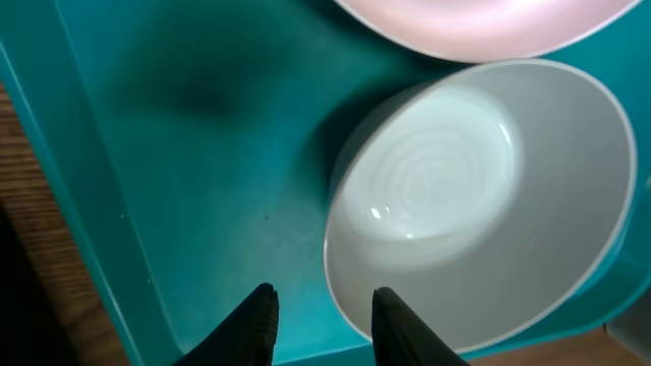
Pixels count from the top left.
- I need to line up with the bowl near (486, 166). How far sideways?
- right 3.1 in
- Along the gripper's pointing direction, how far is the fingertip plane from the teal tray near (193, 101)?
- approximately 2.3 in
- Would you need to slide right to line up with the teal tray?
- nope
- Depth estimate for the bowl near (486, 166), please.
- approximately 6.2 in
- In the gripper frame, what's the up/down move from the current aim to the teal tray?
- up 1.8 in
